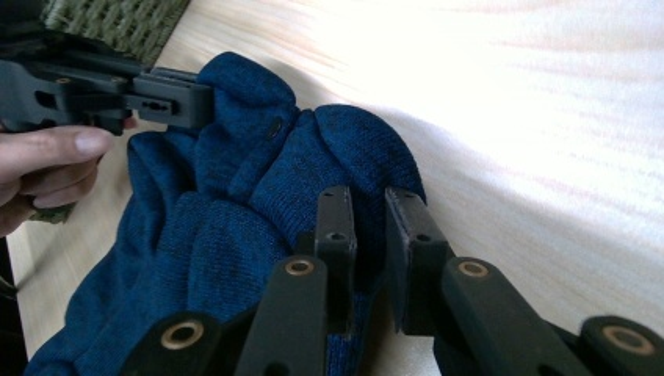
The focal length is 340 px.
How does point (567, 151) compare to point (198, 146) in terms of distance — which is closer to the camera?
point (567, 151)

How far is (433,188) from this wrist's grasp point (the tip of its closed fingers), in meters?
0.037

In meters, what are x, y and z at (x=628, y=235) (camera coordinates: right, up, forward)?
(0.086, -0.014, 0.098)

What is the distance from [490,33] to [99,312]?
0.850ft

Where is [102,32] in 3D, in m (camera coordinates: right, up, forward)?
(-0.181, 0.123, 0.267)

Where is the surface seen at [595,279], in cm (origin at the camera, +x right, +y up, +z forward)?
(7.8, -2.7, 9.9)

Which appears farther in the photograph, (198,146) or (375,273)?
(198,146)

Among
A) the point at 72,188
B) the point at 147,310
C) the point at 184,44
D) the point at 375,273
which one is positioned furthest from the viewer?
the point at 184,44

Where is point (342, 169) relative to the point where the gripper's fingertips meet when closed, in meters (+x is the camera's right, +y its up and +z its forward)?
(-0.005, 0.013, 0.003)

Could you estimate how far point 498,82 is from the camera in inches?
5.11

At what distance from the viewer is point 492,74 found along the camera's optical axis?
0.132 metres

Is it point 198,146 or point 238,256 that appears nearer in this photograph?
point 238,256

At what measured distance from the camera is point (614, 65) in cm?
11.0

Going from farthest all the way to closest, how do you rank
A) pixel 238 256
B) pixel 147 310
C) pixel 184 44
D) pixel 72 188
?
pixel 184 44
pixel 72 188
pixel 147 310
pixel 238 256

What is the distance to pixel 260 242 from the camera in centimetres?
11.5

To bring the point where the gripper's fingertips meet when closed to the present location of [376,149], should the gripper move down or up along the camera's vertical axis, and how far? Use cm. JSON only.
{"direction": "up", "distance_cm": 1.9}

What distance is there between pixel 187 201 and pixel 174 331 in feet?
0.364

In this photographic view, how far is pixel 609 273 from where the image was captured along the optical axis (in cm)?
9.8

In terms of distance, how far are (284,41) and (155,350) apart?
0.640 feet

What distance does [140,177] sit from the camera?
19.2 cm

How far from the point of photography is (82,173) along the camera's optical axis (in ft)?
0.738

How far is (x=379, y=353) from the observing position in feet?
0.420

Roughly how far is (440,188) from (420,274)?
2.55 inches

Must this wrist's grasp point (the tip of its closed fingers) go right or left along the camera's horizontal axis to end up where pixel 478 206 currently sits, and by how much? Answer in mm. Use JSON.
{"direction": "right", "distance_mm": 44}

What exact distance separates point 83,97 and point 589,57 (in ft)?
0.713

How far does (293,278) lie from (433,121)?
10.0cm

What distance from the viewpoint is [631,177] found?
0.100m
